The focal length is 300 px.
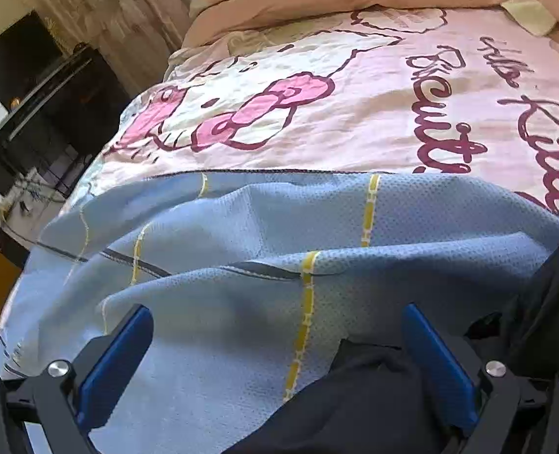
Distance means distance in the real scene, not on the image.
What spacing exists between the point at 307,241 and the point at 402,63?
0.770 feet

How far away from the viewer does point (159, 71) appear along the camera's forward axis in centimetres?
94.8

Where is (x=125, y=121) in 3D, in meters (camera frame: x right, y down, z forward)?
(-0.288, -0.198, 0.488)

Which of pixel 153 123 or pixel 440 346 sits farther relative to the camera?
pixel 153 123

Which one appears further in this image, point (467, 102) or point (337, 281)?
point (467, 102)

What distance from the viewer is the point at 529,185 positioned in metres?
0.13

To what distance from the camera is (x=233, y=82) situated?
37.6 cm

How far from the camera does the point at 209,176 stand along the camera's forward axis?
236 millimetres

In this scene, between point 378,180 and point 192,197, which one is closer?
point 378,180

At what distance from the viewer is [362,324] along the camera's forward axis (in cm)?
12.6

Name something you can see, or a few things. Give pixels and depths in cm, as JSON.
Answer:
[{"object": "light blue checked blanket", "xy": [255, 231], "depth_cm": 17.3}, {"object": "pink Hello Kitty cover", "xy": [373, 95], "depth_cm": 23.5}]

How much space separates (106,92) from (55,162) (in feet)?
1.43

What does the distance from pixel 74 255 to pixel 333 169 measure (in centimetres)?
28.4

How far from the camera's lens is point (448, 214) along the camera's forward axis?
12.7 centimetres

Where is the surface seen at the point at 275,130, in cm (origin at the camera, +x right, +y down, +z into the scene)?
(-0.4, -8.5, 25.6)

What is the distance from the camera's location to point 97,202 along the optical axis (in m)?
0.27

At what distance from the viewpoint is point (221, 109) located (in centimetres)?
33.2

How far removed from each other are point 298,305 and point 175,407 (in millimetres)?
90
